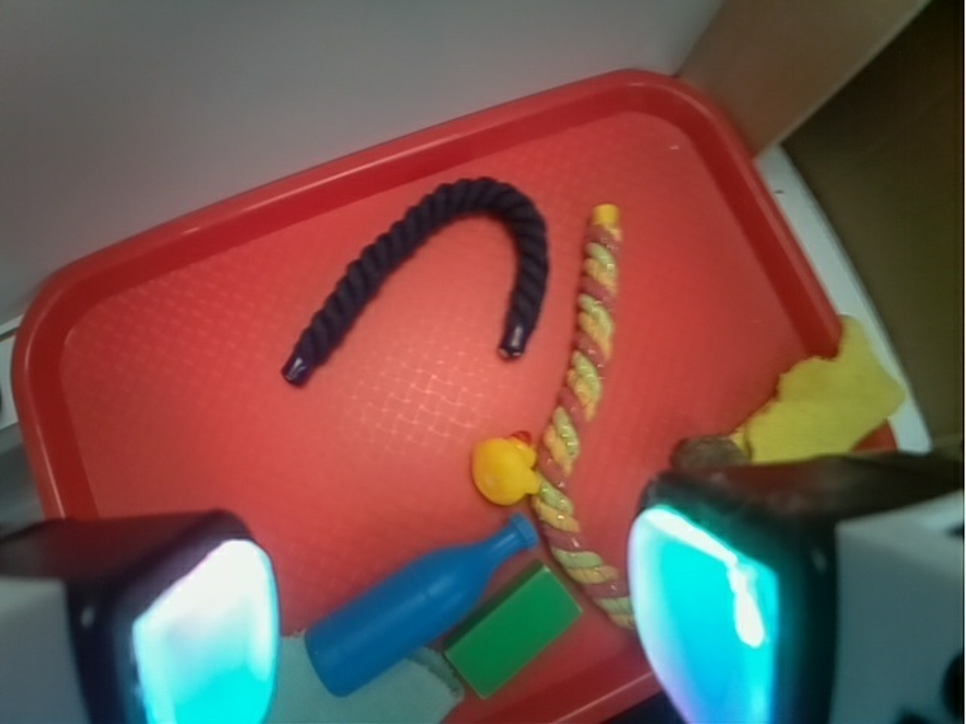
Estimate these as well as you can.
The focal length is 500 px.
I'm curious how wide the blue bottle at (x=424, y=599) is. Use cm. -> 3.3 cm
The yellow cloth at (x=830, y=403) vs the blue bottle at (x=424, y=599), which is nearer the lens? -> the blue bottle
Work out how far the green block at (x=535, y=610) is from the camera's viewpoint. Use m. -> 0.227 m
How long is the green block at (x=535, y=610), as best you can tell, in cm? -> 6.1 cm
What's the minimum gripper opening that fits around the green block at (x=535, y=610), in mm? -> 32 mm
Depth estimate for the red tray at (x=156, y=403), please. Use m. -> 0.243 m
